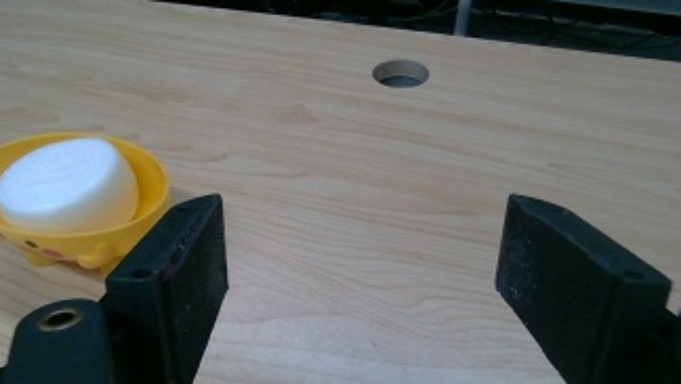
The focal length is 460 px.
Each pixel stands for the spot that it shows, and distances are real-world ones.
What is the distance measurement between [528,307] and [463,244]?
17.8 cm

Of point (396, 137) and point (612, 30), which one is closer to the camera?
point (396, 137)

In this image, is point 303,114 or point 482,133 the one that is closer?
point 482,133

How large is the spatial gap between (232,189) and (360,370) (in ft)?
0.498

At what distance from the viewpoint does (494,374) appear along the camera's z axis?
0.211 metres

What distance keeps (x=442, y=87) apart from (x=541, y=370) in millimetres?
249

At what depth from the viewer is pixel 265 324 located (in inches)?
9.17

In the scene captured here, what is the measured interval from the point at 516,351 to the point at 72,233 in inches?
8.57

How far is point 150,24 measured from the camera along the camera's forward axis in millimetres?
506

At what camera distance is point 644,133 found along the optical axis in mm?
341

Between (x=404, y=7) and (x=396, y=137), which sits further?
(x=404, y=7)

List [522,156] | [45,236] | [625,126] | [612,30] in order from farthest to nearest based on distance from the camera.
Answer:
[612,30], [625,126], [522,156], [45,236]

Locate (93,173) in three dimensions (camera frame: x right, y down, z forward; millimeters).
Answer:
(-126, -10, 228)

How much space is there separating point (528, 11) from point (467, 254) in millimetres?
1922

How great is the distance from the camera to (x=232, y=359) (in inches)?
8.61

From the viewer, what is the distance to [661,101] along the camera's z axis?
14.49 inches

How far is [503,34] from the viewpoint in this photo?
6.030 feet

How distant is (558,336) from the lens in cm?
8.4

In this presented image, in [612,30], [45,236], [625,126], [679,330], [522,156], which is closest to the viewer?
[679,330]

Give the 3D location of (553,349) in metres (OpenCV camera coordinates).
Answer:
(0.040, 0.029, 0.085)

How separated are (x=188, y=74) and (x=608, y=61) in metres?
0.379

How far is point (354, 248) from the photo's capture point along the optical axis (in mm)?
267

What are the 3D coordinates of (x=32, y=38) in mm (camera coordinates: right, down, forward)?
(-338, -169, 492)
